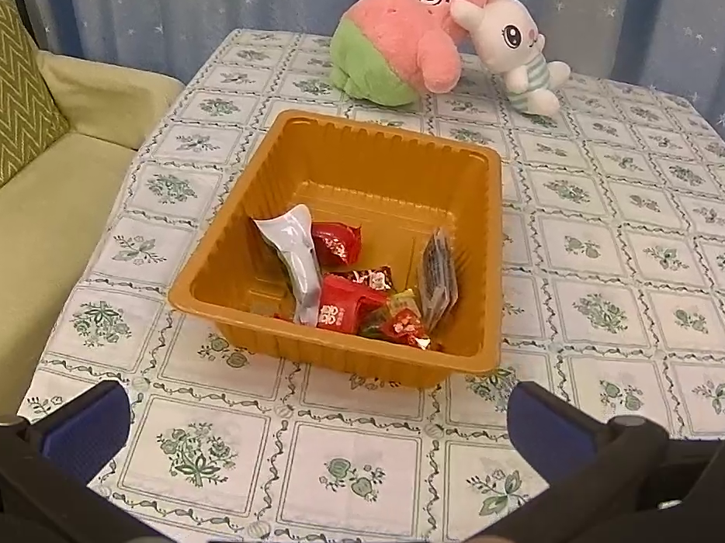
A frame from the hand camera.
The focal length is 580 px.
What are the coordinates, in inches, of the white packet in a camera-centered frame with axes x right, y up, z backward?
(-0.8, -0.2, -17.3)
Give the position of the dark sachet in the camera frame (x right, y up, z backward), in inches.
(3.4, -0.8, -16.7)
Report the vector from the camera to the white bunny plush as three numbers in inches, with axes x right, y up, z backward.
(9.4, 9.7, -25.6)
